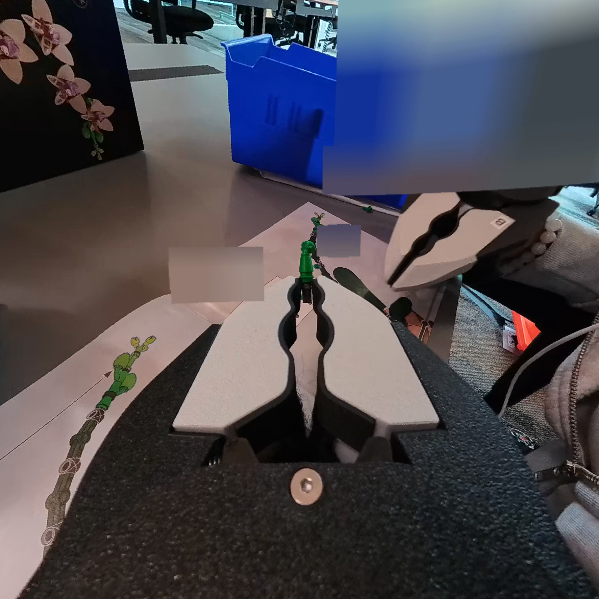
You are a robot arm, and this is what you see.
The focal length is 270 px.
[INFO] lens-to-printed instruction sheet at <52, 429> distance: 5.2 inches.
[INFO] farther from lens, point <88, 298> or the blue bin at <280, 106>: The blue bin at <280, 106>.
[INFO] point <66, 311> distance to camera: 6.8 inches.
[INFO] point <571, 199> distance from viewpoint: 104.9 inches.
